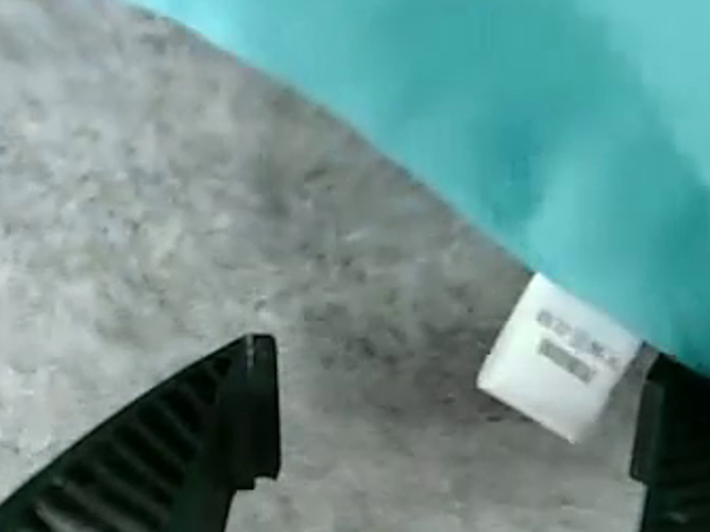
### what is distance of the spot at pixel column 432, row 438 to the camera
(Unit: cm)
14.6 centimeters.

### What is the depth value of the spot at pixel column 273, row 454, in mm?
125 millimeters.

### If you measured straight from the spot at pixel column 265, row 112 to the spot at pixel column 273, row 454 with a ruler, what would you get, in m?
0.044 meters.

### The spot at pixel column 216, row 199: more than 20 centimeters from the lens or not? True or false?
False.

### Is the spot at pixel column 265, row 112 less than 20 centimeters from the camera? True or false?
True.

